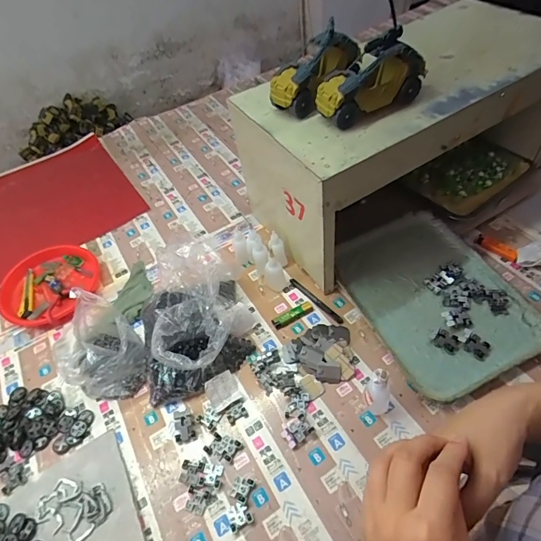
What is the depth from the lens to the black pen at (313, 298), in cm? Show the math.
Opposite edges: (289, 279), (343, 323)
Real size across the view ≈ 13.2 cm
Size in the image = √((343 - 289)² + (323 - 279)²) = 70 px
Focal length ≈ 370 px
Distance = focal length · real size / size in the image = 370 · 13.2 / 70 = 69.8 cm
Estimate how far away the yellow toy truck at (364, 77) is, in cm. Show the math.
Opposite edges: (323, 116), (418, 52)
Real size across the view ≈ 16.6 cm
Size in the image = √((418 - 323)² + (116 - 52)²) = 115 px
Distance = focal length · real size / size in the image = 370 · 16.6 / 115 = 53.4 cm
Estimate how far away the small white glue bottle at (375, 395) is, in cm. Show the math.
Opposite edges: (375, 370), (380, 415)
Real size across the view ≈ 6.7 cm
Size in the image = √((380 - 375)² + (415 - 370)²) = 45 px
Distance = focal length · real size / size in the image = 370 · 6.7 / 45 = 55.1 cm
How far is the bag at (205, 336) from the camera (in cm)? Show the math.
Opposite edges: (148, 376), (255, 347)
Real size across the view ≈ 19.4 cm
Size in the image = √((255 - 148)² + (376 - 347)²) = 111 px
Distance = focal length · real size / size in the image = 370 · 19.4 / 111 = 64.7 cm
